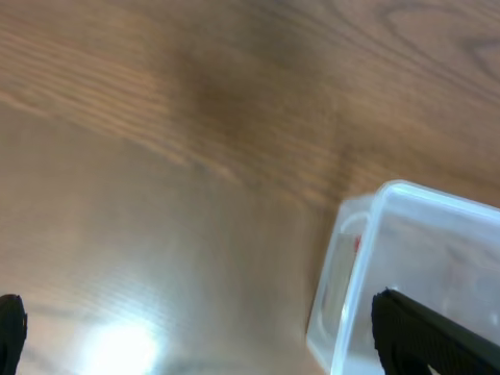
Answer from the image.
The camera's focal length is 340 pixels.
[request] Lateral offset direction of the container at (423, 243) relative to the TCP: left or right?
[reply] I'd say right.
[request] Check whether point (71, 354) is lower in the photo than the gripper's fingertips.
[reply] Yes.
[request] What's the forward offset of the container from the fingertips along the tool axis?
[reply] About 9.5 inches along the axis.
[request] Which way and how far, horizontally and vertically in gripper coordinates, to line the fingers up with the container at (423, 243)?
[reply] The gripper should go 9.4 inches right and 5.9 inches down.
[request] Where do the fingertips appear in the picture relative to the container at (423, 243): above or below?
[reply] The fingertips appear below the container at (423, 243) in the picture.
